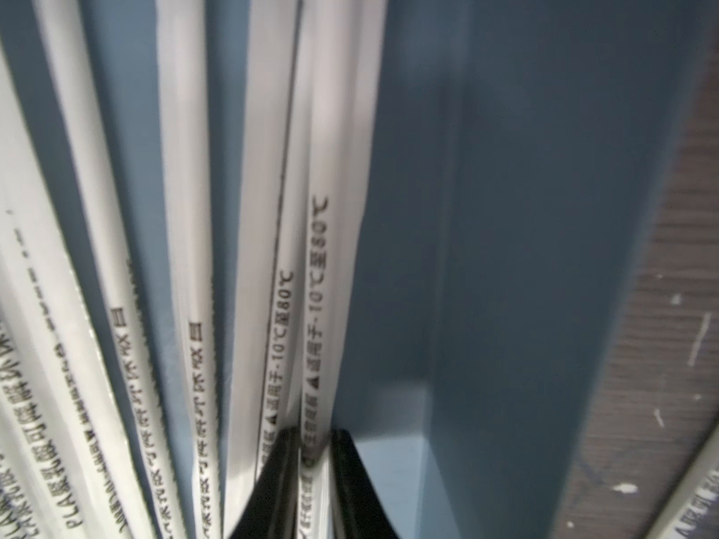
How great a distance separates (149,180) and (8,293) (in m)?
0.049

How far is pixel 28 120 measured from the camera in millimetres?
58

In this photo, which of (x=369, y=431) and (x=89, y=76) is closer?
(x=89, y=76)

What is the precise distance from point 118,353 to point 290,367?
5.0 cm

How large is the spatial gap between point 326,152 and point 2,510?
15.2 cm

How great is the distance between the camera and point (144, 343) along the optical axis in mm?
82

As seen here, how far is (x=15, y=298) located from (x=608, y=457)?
18.3cm

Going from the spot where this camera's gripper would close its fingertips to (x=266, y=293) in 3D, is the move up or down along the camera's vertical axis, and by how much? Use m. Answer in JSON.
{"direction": "up", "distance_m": 0.045}

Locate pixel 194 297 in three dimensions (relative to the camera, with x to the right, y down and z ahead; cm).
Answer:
(-4.5, 0.7, 7.7)

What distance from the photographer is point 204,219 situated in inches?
2.81

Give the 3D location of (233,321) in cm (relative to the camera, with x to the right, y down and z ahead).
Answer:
(-3.7, 1.4, 8.3)

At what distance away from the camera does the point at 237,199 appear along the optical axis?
0.239 ft

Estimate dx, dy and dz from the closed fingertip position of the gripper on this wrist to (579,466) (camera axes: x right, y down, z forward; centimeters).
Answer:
(8.4, 1.1, 1.6)

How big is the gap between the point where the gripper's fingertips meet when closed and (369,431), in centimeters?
1.5

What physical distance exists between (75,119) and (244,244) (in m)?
0.043

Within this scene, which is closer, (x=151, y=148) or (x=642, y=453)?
(x=151, y=148)

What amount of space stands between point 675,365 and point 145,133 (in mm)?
153

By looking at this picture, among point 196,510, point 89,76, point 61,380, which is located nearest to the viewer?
point 89,76

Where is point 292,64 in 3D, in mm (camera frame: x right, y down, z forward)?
(-15, -42, 64)

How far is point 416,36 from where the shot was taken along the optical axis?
68mm

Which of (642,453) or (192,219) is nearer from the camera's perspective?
(192,219)

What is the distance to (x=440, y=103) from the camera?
73 mm

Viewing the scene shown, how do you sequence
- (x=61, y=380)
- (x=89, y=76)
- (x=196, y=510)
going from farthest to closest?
1. (x=196, y=510)
2. (x=61, y=380)
3. (x=89, y=76)

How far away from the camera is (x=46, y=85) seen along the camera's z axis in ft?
0.185

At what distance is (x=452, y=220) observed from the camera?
8.2 centimetres

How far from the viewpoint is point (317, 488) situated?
0.316 feet

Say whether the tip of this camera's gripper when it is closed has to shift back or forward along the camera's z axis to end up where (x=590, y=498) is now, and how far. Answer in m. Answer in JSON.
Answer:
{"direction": "forward", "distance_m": 0.022}
